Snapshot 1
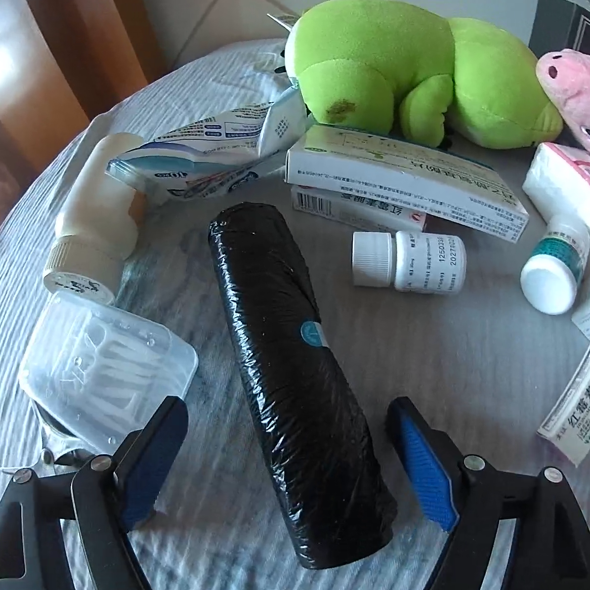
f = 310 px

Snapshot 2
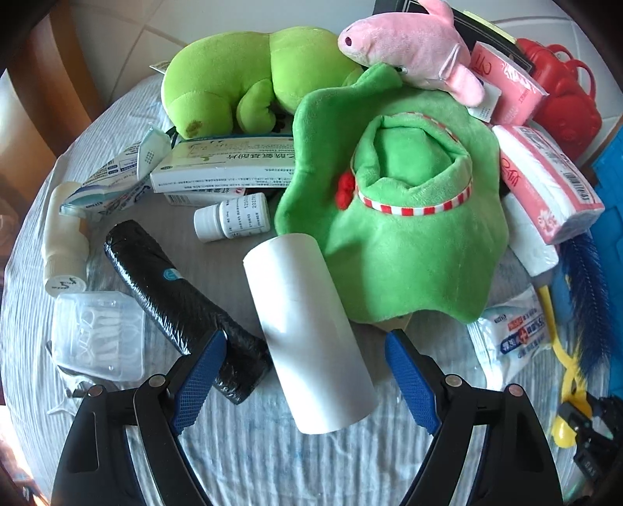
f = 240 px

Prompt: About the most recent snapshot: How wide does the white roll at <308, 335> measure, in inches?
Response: 1.6

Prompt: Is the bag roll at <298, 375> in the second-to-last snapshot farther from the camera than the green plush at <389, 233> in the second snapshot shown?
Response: Nope.

